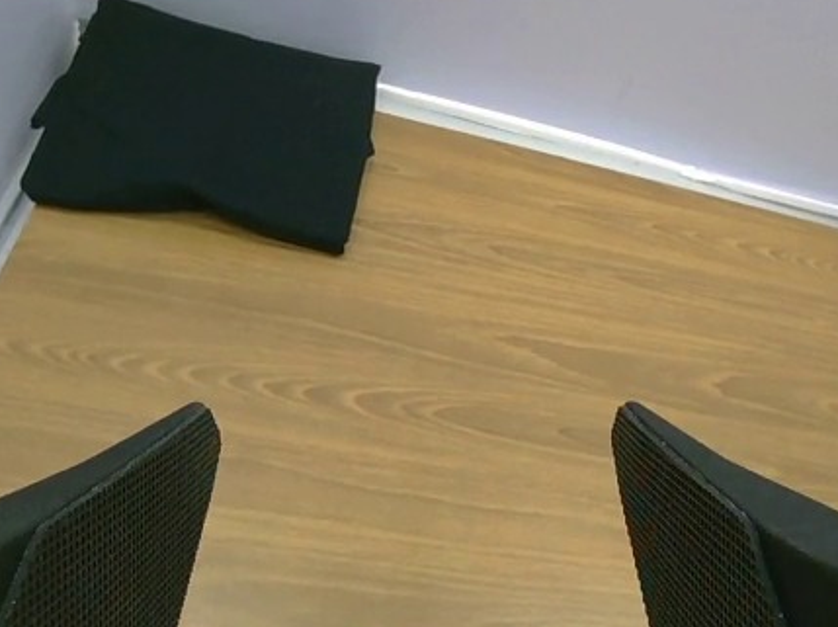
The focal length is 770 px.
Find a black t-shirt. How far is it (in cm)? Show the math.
Position in the image: (206, 120)
Opposite edges: (48, 94), (371, 149)
Size in the image = sqrt((371 - 48)^2 + (149 - 94)^2) = 328 px
Actual size ≈ 25.5 cm
Distance from the camera = focal length * actual size / size in the image = 770 * 25.5 / 328 = 59.9 cm
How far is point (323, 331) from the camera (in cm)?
56.4
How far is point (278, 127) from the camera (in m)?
0.64
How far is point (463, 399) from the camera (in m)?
0.56
